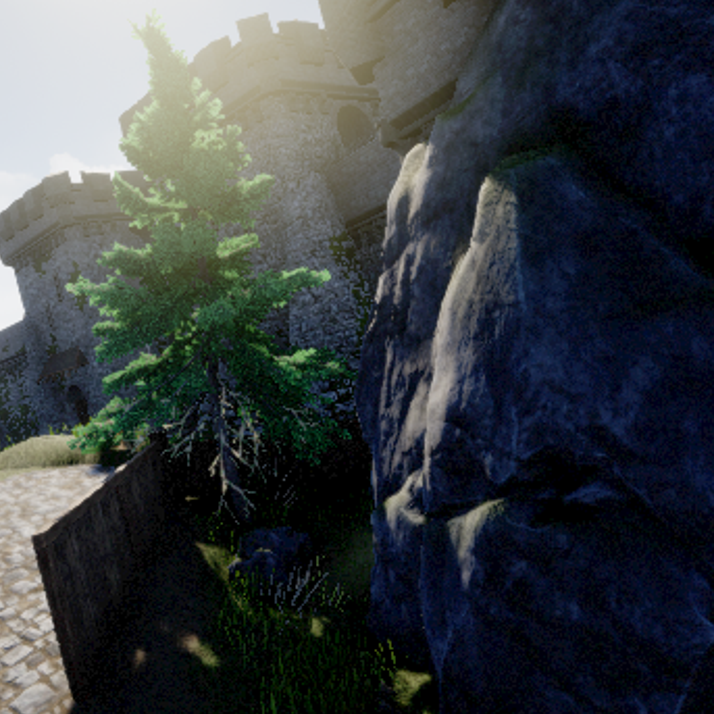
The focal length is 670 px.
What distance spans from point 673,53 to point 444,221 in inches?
148

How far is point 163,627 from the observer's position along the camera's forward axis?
9.55 metres

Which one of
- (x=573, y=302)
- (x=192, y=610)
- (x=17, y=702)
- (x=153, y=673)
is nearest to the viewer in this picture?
(x=573, y=302)

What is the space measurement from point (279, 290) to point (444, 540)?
5.27 m

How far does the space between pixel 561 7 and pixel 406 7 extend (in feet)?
13.4

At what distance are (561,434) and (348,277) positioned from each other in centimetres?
2113

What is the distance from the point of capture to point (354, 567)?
1290 centimetres

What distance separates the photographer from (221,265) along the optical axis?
14067 millimetres

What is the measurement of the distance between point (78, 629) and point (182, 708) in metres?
1.55

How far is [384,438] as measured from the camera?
10.9 m

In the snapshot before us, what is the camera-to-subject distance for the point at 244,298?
12265mm

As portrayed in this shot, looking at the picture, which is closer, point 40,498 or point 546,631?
point 546,631

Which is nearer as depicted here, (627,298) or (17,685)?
(627,298)

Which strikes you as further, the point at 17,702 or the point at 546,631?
the point at 17,702

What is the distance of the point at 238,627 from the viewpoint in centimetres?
1004

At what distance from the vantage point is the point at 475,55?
11.2 meters

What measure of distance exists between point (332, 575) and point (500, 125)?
8329 mm

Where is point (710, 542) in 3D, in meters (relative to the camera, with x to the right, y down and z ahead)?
(3.21, 1.65, 6.46)

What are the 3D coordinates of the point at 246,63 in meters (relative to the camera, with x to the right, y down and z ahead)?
(-4.76, -12.66, 27.27)

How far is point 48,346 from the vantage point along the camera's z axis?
45932 millimetres

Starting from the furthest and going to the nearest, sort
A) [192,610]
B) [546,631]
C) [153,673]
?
[192,610]
[153,673]
[546,631]

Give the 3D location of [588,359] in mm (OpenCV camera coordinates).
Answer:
(2423, -14, 7202)

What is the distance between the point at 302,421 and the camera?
12.9 m
